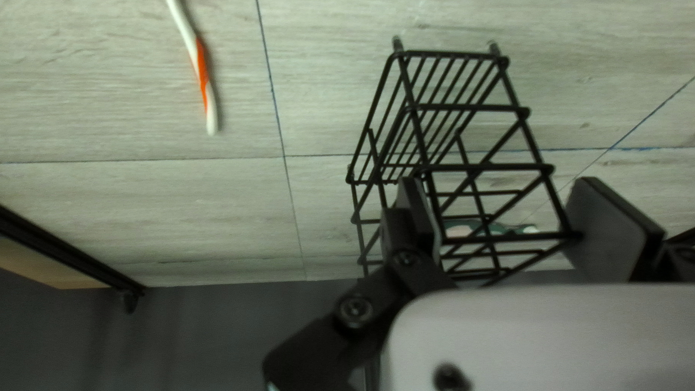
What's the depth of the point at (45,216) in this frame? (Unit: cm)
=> 48.1
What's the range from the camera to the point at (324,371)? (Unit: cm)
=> 9.0
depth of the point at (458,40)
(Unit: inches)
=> 9.7
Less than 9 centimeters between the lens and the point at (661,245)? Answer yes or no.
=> No.
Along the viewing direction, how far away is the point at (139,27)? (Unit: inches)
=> 9.1
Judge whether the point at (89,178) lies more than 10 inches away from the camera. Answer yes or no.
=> Yes.
